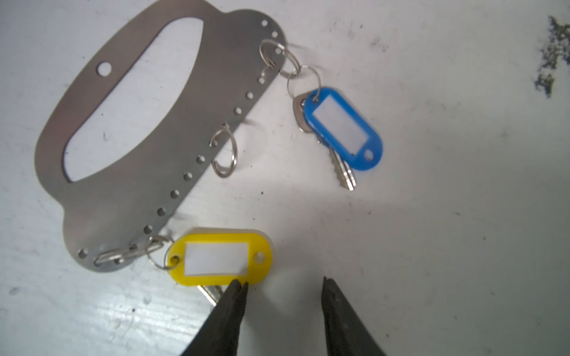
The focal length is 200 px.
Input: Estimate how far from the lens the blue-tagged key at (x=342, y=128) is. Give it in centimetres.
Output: About 10.5 cm
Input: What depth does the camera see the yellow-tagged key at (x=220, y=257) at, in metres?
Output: About 0.100 m
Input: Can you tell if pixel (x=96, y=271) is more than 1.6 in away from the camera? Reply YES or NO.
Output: YES
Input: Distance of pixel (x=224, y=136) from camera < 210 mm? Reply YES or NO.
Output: YES
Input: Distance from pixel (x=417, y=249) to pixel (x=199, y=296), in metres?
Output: About 0.112 m
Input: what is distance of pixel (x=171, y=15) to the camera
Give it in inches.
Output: About 4.4 in
